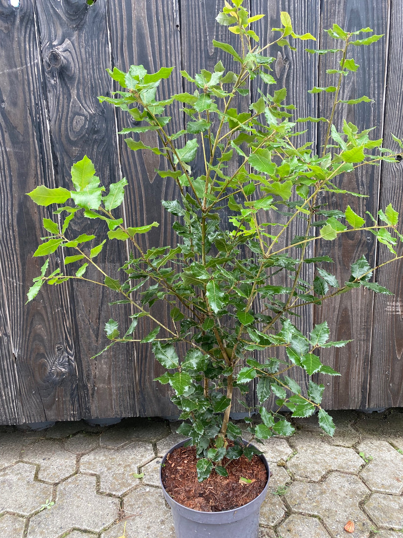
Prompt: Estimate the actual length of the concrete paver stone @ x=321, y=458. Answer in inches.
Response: 8.3 inches

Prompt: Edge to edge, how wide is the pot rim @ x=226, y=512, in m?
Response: 0.237 metres

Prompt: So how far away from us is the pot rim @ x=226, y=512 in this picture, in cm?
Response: 102.1 centimetres

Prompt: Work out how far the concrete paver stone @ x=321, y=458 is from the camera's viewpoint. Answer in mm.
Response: 1422 millimetres

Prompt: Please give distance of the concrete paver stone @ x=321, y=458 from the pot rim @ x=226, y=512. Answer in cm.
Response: 50.4 centimetres

